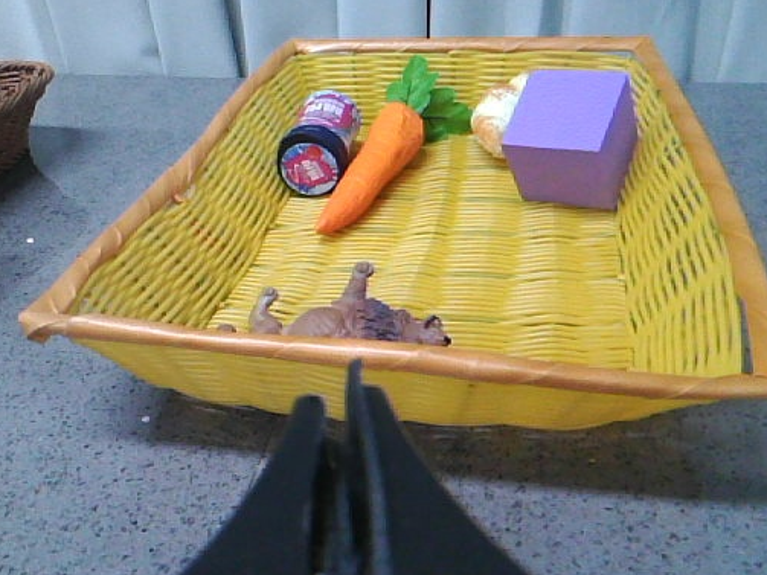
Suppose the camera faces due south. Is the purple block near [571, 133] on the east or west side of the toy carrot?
west
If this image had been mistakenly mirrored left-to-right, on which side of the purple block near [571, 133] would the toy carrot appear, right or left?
right
